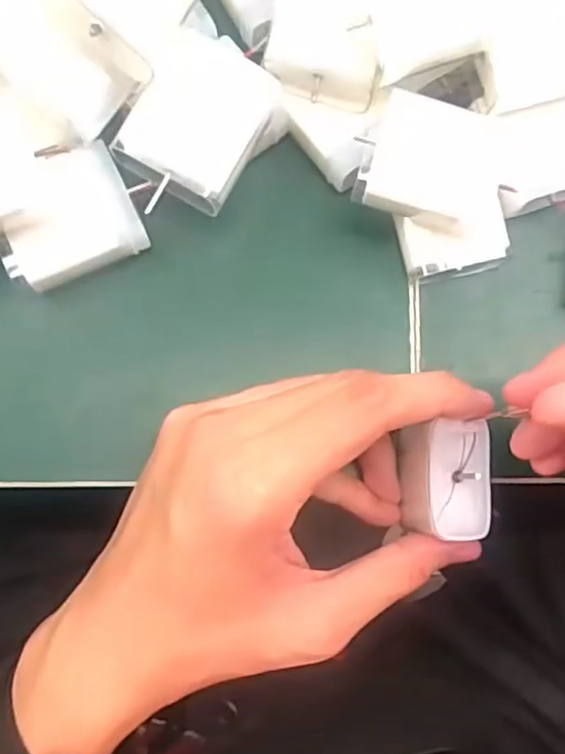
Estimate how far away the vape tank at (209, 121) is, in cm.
24.7
